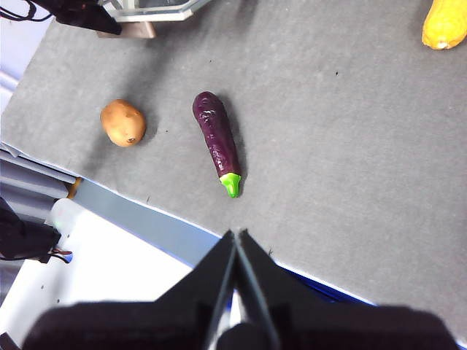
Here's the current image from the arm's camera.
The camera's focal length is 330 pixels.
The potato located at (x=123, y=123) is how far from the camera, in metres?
0.515
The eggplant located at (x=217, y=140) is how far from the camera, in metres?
0.447
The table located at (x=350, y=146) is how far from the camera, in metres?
0.396
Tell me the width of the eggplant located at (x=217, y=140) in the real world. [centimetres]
3.8
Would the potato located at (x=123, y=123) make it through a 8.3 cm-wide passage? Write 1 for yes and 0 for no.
1
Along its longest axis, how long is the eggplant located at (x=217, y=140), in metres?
0.151
